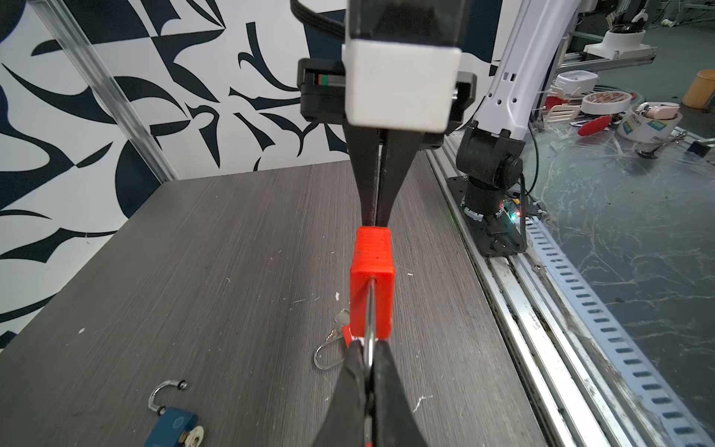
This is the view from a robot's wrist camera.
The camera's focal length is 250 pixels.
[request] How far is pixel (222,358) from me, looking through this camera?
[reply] 32.5 cm
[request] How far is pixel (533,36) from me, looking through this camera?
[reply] 30.7 cm
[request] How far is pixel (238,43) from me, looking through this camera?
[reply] 55.1 cm
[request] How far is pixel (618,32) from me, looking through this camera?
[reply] 92.8 cm
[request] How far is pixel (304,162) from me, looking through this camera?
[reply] 73.6 cm
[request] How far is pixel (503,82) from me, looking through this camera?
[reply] 33.8 cm
